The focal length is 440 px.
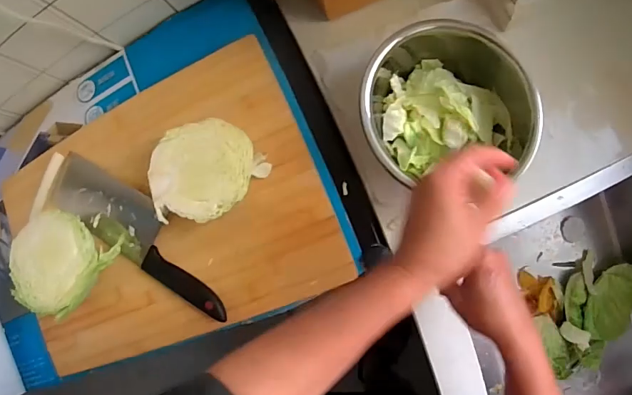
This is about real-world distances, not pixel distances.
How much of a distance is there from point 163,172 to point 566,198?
0.486m

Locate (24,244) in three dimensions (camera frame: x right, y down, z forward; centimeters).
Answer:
(-36.3, 5.5, 46.0)

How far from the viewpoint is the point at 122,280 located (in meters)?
0.510

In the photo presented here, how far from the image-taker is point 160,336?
49.6 centimetres

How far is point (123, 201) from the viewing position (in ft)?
1.669

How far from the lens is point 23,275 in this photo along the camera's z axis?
1.475ft

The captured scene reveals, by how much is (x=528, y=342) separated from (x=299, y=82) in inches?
15.09

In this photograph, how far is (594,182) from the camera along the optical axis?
48.7 centimetres

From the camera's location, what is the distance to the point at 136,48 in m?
0.539

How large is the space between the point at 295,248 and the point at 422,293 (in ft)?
0.686

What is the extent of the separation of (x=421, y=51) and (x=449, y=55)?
3.7 cm

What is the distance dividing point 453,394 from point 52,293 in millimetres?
512

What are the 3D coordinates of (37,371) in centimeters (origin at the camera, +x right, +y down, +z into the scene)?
(-41.4, 26.2, 52.6)

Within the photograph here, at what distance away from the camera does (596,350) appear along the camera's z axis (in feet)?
2.068

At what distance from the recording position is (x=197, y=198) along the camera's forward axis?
0.446 metres

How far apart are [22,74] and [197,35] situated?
24.9 centimetres

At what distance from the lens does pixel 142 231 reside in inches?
19.79

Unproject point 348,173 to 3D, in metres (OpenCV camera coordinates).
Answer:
(0.038, -0.029, 0.521)
